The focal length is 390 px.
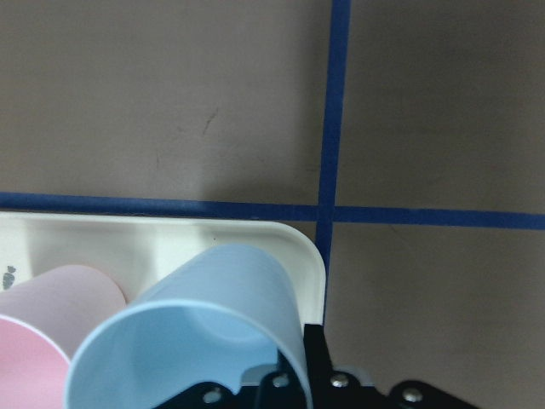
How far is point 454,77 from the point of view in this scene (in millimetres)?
219

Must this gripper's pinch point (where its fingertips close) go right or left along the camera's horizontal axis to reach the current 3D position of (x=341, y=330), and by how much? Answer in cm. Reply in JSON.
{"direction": "right", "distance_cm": 3.0}

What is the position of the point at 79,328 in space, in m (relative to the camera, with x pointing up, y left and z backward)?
(-0.056, 0.089, -0.180)

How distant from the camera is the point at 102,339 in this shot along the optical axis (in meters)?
0.14

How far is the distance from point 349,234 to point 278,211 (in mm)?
45

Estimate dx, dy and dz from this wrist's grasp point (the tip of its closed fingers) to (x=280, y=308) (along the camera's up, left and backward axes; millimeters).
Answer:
(20, 10, 16)

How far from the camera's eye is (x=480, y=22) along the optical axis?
8.35 inches

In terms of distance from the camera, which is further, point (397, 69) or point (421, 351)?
point (421, 351)

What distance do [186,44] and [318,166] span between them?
99 mm

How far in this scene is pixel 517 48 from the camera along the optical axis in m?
0.21

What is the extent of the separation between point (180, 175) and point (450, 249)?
168mm

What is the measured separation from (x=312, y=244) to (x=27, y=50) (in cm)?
19.1

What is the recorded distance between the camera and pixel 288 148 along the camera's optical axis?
0.745ft

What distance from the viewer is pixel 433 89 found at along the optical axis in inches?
8.66

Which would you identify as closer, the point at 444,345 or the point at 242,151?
the point at 242,151

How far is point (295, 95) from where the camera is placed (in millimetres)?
221

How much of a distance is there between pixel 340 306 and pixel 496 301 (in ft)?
0.32

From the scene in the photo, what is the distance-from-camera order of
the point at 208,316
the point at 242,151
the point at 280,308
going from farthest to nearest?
1. the point at 242,151
2. the point at 208,316
3. the point at 280,308

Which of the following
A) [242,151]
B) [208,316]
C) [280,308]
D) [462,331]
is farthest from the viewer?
[462,331]

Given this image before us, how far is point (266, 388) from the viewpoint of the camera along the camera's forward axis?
0.363ft

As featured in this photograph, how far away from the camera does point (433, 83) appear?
0.719 feet

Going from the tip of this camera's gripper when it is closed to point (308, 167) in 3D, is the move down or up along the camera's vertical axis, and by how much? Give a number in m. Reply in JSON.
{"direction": "up", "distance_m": 0.080}

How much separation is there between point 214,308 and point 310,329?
0.156ft

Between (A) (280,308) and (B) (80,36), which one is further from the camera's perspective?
(B) (80,36)

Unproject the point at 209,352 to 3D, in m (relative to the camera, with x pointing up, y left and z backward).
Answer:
(-0.073, 0.033, -0.197)

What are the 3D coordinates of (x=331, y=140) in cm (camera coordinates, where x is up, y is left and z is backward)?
(3.8, -3.3, -22.6)

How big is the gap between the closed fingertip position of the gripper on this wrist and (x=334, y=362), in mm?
110
